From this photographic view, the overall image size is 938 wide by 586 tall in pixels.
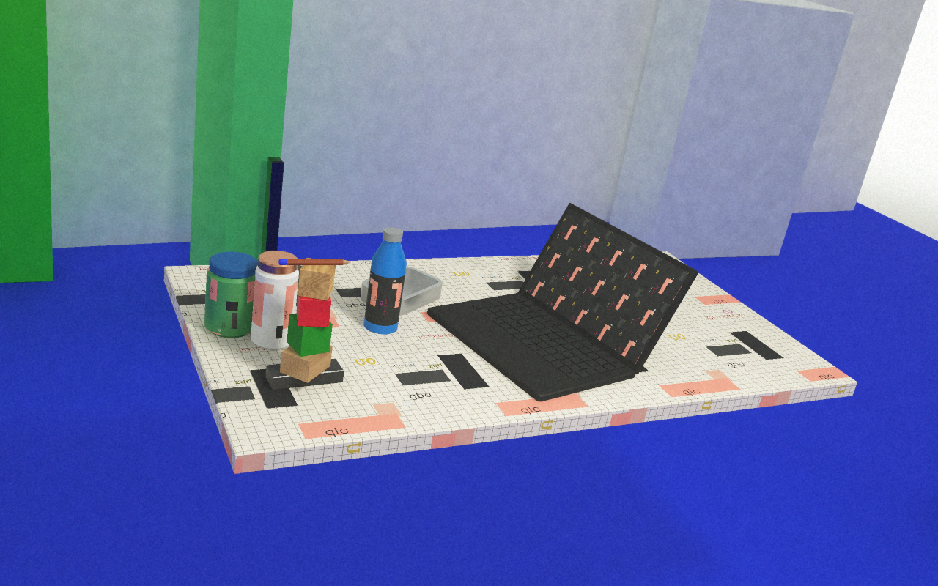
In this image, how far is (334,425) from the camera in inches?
48.58

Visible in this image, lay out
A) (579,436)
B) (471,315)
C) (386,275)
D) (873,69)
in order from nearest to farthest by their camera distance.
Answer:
(386,275)
(471,315)
(579,436)
(873,69)

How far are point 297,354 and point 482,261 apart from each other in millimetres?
625

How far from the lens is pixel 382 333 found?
1488 mm

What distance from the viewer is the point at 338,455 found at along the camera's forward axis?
3.971 feet

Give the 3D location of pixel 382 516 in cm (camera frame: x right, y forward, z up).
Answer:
(-22.3, 245.2, -57.8)

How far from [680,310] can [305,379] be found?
30.89 inches

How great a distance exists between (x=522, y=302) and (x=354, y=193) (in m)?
2.57

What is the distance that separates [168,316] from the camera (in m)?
3.25

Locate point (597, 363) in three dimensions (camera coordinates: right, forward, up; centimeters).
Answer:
(20.2, 148.7, -11.1)

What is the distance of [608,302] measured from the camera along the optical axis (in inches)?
61.15

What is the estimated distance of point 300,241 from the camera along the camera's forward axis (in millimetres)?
4029

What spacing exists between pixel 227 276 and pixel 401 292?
27.0 centimetres

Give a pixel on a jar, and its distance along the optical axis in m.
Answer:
(273, 299), 1.348 m

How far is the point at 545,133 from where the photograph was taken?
4470 mm

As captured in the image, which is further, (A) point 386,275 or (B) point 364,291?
(B) point 364,291

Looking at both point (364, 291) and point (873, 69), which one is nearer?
point (364, 291)

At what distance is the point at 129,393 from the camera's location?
278.0cm
